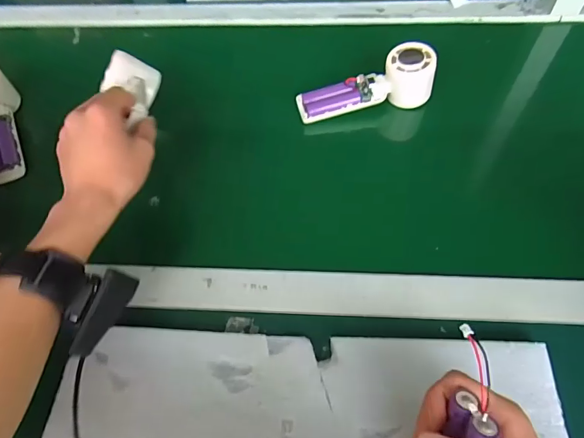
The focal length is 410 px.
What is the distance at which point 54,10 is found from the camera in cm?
63.1

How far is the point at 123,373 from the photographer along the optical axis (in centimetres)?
34.5

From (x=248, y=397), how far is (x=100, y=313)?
13.7 cm

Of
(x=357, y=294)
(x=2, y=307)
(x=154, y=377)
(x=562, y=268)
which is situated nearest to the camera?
(x=2, y=307)

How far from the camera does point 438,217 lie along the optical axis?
83.0 cm

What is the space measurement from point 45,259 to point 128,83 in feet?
0.829

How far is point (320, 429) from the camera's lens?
1.050 feet

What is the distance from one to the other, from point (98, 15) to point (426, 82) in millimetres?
496

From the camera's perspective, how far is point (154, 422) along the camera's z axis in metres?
0.328

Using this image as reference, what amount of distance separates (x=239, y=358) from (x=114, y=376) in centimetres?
10.4

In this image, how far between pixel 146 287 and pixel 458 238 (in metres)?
0.620

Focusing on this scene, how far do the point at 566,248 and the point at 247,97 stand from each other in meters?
0.544

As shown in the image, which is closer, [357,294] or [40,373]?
[40,373]

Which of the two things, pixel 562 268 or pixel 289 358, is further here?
pixel 562 268

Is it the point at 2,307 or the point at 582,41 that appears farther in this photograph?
the point at 582,41

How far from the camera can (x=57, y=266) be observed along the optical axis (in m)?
0.302

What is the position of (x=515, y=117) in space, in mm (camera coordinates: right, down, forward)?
(392, -178, 718)

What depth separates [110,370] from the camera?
345 millimetres

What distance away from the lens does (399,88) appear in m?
0.489

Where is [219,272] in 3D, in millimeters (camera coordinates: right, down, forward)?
(-71, 52, 405)

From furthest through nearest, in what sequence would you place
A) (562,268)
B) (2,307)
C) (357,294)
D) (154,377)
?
(562,268), (357,294), (154,377), (2,307)

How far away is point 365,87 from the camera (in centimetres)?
49.2

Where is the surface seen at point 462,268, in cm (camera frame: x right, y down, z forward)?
(32.8, 9.6, 78.6)
